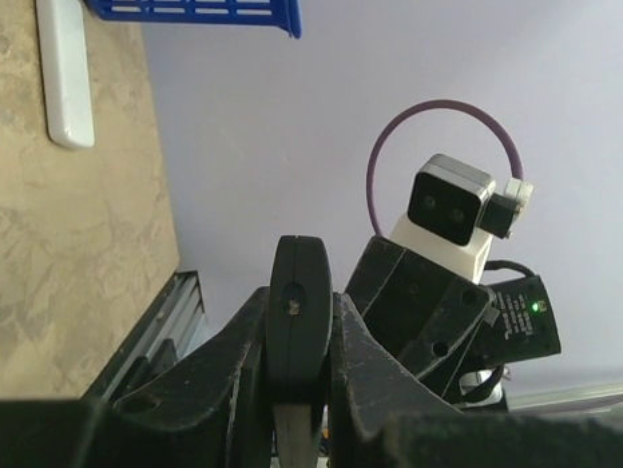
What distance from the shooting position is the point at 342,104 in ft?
2.458

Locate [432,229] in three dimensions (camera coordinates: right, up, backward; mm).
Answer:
(71, 3, -304)

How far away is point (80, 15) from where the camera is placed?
45.7 cm

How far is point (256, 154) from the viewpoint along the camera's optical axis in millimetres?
767

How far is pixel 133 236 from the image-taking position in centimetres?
58.7

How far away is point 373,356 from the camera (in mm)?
96

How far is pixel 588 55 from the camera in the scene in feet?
2.405

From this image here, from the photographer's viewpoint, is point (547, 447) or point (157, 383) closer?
point (547, 447)

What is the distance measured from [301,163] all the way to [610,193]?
0.481 meters

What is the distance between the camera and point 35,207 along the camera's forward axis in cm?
38.8

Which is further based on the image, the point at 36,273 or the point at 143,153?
the point at 143,153

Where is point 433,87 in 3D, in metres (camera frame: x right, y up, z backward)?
(0.178, 0.213, -0.744)

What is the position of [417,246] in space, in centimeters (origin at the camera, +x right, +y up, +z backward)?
(6.3, -0.7, -30.8)

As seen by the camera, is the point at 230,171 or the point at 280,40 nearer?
the point at 280,40

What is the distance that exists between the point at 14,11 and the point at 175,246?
415 millimetres

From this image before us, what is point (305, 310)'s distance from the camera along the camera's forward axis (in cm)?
10.6

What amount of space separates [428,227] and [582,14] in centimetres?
60.9

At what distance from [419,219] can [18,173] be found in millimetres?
277

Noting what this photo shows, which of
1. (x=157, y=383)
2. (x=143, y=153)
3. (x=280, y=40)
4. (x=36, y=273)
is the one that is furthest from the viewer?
(x=280, y=40)

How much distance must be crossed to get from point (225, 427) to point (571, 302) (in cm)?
88.5

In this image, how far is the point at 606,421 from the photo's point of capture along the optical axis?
1.28 inches

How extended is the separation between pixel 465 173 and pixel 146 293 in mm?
434

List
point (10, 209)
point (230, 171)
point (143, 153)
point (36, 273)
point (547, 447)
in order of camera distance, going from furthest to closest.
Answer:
point (230, 171) > point (143, 153) > point (36, 273) > point (10, 209) > point (547, 447)
